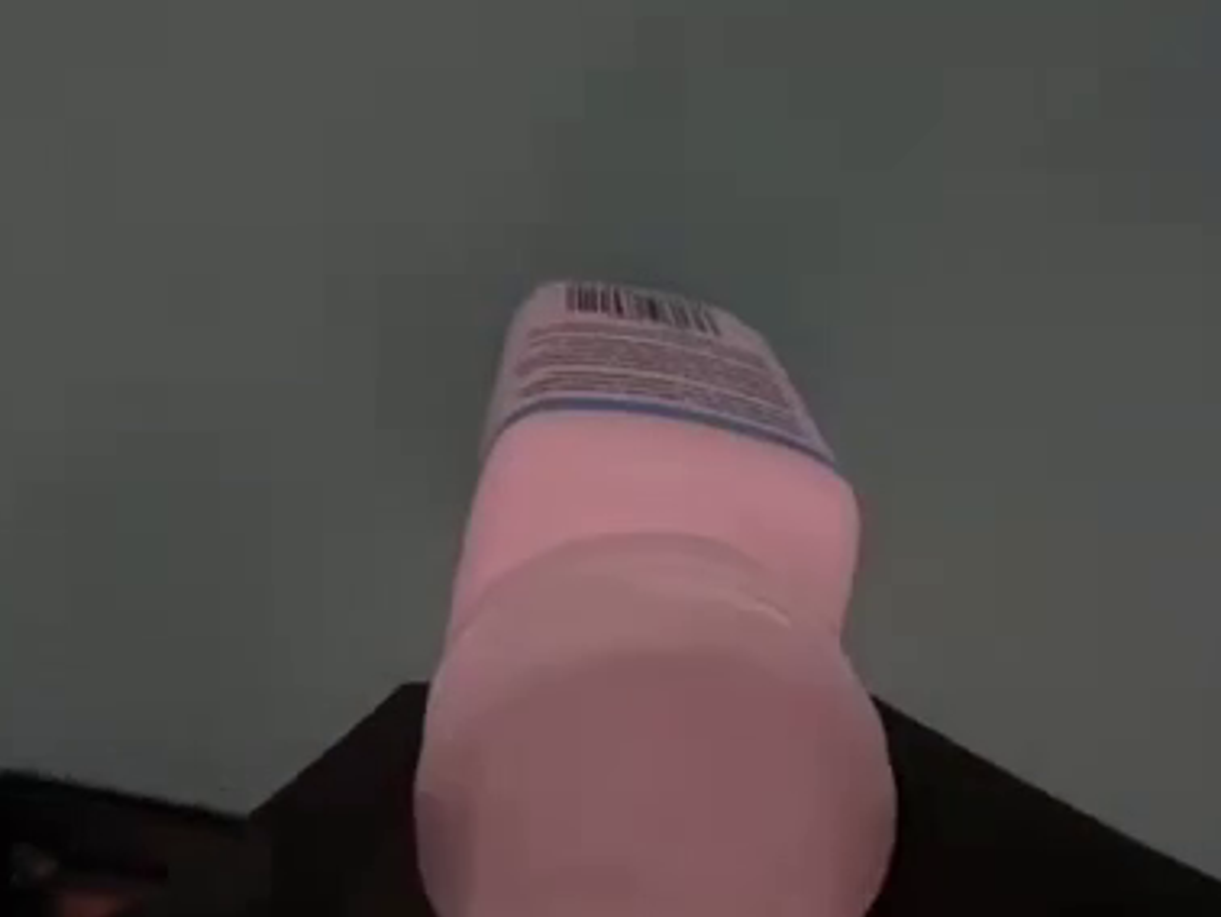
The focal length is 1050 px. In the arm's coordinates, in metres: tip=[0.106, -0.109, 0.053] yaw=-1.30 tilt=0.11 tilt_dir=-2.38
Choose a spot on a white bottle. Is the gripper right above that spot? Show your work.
White bottle: at (654, 741)
Spot straight below the gripper: (635, 736)
Offset right in the picture ~ -0.003 m
Offset up in the picture ~ 0.022 m
Picture right, in the arm's axes = (cos(yaw), sin(yaw)) = (cos(-1.30), sin(-1.30)) = (0.267, -0.964)
Picture up, in the arm's axes = (-sin(yaw), cos(yaw)) = (0.964, 0.267)
Move = offset right * picture right + offset up * picture up = -0.003 * (0.267, -0.964) + 0.022 * (0.964, 0.267) = (0.020, 0.009) m
Goal = tip + move = (0.106, -0.109) + (0.020, 0.009) = (0.126, -0.100) m
Length of the move = sqrt(0.020**2 + 0.009**2) = 0.022 m
Lined up (within 0.02 m)? 0.022 >= 0.02, so no
